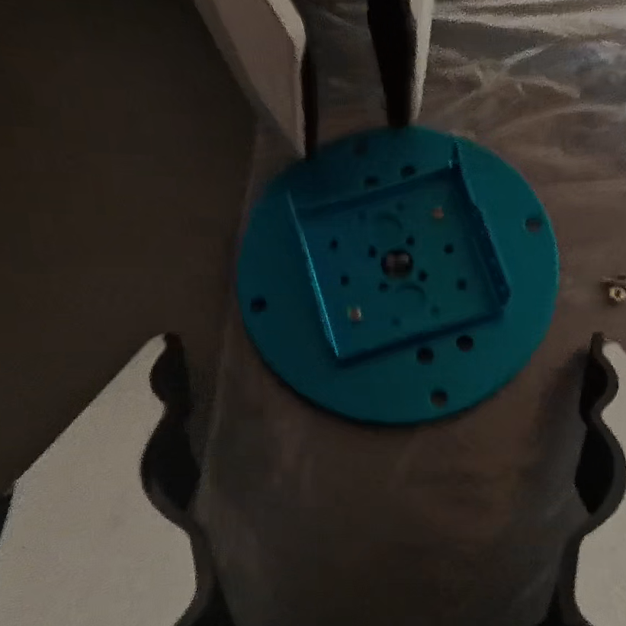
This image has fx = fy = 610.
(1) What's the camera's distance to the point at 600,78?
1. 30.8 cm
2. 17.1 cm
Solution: 2.
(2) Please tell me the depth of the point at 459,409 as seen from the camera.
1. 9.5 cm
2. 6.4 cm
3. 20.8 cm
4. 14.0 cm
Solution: 4.
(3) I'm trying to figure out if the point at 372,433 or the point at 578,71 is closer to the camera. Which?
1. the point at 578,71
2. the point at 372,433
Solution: 2.
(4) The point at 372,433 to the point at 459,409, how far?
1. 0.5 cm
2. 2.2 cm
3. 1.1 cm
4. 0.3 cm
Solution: 2.
